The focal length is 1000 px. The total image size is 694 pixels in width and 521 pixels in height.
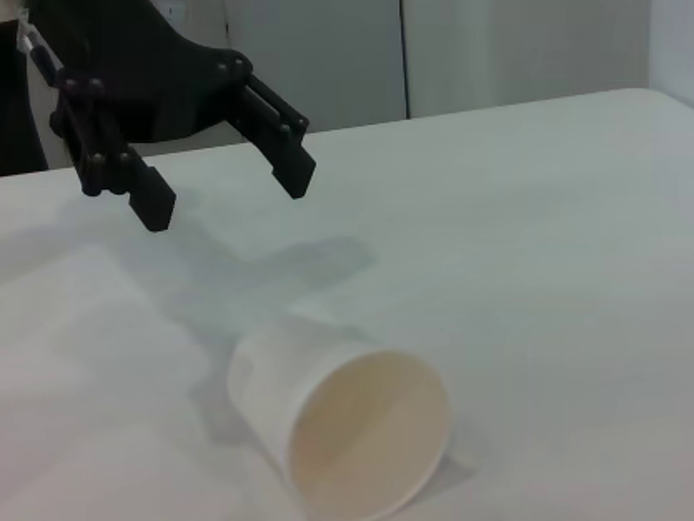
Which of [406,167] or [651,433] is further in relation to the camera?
[406,167]

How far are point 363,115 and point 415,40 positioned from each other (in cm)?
23.2

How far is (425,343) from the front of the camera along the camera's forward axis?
52.8cm

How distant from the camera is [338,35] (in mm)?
2002

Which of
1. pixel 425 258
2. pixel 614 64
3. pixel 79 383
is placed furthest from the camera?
pixel 614 64

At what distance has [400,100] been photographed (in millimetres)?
2073

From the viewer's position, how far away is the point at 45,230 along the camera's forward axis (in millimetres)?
680

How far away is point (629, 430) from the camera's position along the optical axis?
17.86 inches

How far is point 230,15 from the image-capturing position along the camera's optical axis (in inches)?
77.49

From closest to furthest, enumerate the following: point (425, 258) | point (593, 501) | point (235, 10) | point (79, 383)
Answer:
point (593, 501)
point (79, 383)
point (425, 258)
point (235, 10)

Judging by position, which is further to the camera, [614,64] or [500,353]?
[614,64]

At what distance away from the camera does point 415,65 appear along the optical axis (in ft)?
6.385

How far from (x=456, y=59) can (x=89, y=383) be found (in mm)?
1311

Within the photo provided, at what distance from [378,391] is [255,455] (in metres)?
0.072

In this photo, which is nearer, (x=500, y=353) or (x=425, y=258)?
(x=500, y=353)

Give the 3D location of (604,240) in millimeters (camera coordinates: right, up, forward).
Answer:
(161, 12, 623)

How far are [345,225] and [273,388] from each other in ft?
0.866

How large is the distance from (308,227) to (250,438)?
0.734 ft

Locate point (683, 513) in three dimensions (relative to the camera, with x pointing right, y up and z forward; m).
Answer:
(0.135, -0.101, 0.406)

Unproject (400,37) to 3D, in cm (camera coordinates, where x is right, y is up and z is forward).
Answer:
(10.6, 44.8, 200.0)

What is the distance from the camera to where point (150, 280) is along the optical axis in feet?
1.996

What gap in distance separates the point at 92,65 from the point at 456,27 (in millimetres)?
1318

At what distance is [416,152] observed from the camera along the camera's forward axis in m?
0.774
